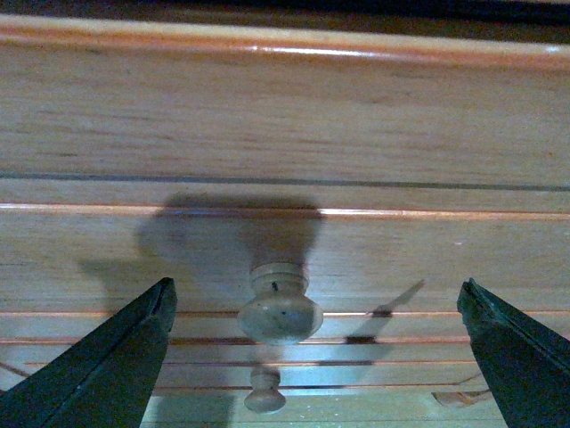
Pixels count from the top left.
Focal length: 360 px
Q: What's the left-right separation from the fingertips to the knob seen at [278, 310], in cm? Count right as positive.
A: -1.1
